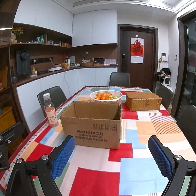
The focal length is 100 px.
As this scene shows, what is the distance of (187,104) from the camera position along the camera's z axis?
132.8 cm

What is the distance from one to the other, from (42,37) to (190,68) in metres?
2.598

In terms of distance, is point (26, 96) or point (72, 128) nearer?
point (72, 128)

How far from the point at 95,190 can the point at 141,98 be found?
0.606 metres

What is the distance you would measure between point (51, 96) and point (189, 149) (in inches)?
48.34

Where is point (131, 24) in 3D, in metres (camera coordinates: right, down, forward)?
(0.721, -1.770, 1.866)

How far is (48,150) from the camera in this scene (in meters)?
0.378

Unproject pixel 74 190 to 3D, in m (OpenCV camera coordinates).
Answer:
(-0.088, 0.281, 0.212)

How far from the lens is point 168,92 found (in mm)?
784

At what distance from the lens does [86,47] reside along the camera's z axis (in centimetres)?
223.6

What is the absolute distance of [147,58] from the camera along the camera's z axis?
223.6 cm

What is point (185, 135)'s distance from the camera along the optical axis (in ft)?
1.410

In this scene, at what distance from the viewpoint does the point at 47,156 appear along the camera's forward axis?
71 millimetres

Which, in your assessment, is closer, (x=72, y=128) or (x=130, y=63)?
(x=72, y=128)

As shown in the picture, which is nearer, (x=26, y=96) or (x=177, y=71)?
(x=26, y=96)

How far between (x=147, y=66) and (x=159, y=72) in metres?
0.360

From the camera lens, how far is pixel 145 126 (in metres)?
0.503
